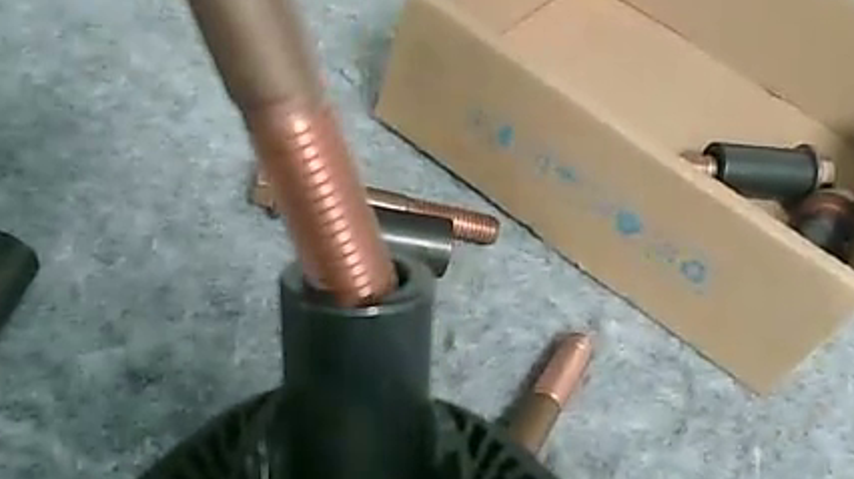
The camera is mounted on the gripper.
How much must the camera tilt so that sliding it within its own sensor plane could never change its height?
44 deg
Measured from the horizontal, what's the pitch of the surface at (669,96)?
1 deg
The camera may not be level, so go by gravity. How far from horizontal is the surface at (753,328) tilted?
89 deg
